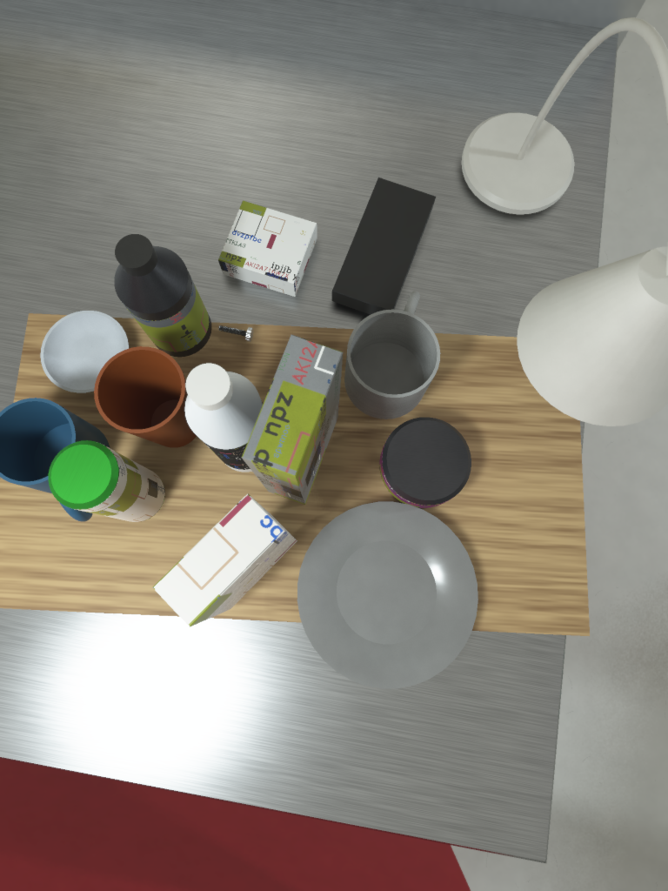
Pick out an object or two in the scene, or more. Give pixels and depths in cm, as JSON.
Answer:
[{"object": "mug", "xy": [390, 361], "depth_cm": 58.4}]

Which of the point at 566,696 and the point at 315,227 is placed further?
the point at 566,696

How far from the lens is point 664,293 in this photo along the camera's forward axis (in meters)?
0.323

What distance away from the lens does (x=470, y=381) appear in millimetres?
585

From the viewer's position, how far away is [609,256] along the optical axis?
1482mm

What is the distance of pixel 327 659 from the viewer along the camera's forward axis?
513mm

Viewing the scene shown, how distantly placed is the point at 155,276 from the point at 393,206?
0.274 m

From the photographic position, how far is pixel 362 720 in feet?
1.695

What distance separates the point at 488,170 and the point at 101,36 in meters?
0.482

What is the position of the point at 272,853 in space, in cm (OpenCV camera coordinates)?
(-7.6, 50.7, 70.4)

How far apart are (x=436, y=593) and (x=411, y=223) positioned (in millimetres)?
380

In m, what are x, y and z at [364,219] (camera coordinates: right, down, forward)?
(0.033, -0.238, 0.596)

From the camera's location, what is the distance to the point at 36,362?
0.584m

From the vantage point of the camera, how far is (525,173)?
617mm

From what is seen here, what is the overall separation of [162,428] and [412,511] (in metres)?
0.243

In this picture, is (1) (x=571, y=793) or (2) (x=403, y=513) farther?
(1) (x=571, y=793)

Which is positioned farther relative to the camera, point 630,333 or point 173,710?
point 173,710

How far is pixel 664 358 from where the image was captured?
1.150 feet
